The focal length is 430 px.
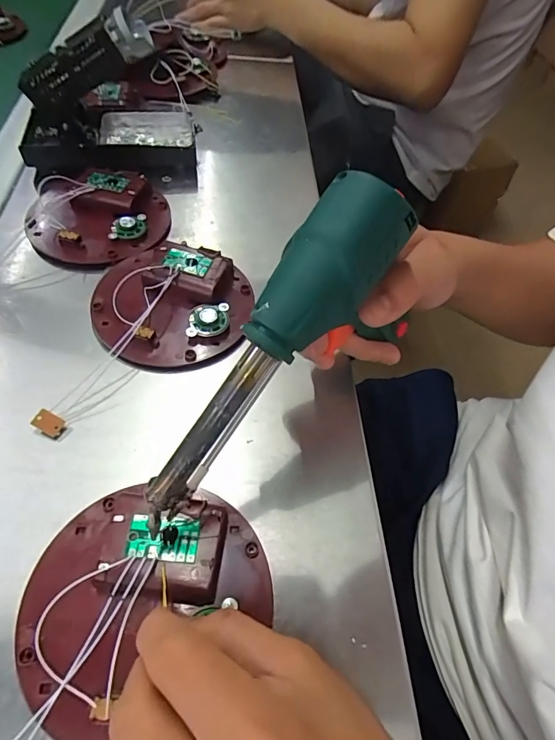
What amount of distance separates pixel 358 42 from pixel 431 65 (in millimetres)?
131

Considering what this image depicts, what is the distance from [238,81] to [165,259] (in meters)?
0.43

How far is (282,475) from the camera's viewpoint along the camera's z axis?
0.36 meters

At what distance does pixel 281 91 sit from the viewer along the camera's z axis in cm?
64.0

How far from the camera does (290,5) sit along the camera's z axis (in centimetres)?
62.3

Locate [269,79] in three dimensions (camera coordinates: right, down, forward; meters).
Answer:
(-0.012, -0.428, 0.630)

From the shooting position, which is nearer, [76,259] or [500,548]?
[500,548]

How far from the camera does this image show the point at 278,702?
5.47 inches

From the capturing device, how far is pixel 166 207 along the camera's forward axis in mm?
401

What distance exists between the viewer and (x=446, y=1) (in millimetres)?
525

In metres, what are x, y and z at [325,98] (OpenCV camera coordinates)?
(0.080, -0.451, 0.708)

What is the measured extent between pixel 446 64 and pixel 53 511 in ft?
2.24

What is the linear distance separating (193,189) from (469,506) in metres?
0.40

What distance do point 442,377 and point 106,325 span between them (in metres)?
0.32

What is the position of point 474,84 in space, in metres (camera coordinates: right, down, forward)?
(0.317, -0.459, 0.684)

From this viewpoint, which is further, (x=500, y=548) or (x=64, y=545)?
(x=500, y=548)

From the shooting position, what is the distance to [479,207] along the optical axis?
5.025 ft

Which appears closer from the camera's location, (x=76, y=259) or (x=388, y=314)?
(x=388, y=314)

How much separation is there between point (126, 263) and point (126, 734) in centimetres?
30.5

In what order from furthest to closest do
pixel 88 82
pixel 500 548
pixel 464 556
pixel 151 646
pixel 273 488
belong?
pixel 88 82 → pixel 273 488 → pixel 464 556 → pixel 500 548 → pixel 151 646

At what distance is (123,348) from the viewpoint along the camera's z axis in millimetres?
295

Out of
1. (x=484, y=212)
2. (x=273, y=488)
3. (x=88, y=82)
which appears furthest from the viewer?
(x=484, y=212)

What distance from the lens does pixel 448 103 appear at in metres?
0.69
